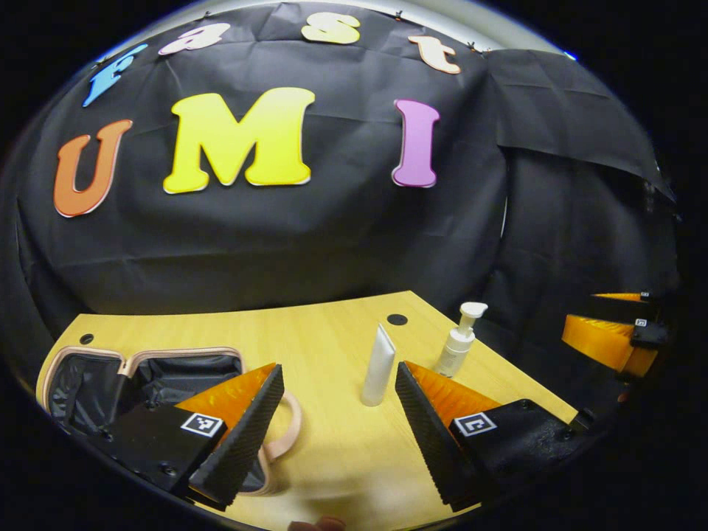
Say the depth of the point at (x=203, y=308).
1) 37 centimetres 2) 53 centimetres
2
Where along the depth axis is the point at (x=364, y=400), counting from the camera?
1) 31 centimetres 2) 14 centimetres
1
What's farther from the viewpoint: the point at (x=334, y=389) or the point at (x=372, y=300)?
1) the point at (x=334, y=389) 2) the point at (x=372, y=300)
2
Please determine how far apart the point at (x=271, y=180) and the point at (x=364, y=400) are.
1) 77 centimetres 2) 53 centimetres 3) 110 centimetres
2
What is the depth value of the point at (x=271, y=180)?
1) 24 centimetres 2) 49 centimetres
2
